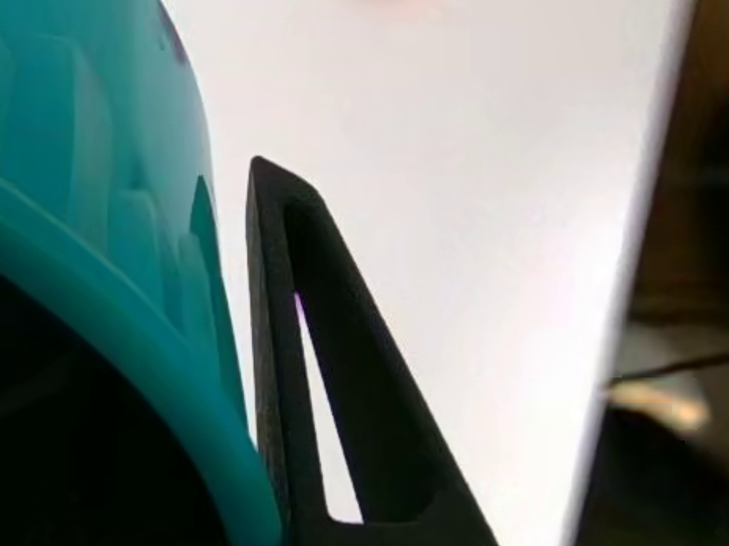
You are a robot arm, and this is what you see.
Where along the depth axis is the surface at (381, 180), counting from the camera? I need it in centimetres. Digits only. 42.8
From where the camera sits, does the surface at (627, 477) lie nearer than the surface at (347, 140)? no
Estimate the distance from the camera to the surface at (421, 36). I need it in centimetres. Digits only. 43.9
